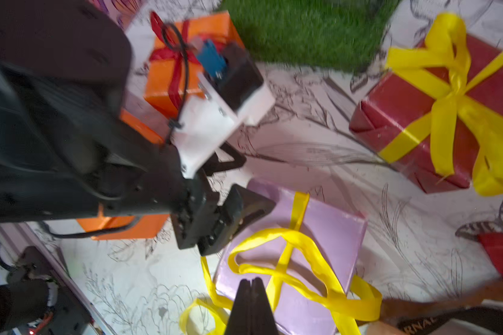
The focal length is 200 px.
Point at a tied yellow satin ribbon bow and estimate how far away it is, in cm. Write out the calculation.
Position in the image: (473, 113)
Edge pixels: (450, 175), (463, 21)
Size in pixels = √((463 - 450)² + (175 - 21)²) = 155 px
Physical size ≈ 15.5 cm
Depth = focal length × physical size / size in pixels = 200 × 15.5 / 155 = 20.0 cm
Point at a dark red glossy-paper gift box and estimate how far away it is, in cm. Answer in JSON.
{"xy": [395, 106], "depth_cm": 22.7}
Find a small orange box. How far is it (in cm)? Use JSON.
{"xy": [216, 25], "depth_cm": 31.0}
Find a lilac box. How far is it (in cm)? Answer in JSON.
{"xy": [335, 228], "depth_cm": 21.1}
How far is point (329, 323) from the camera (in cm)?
19.3
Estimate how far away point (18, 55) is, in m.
0.064
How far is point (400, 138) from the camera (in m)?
0.227
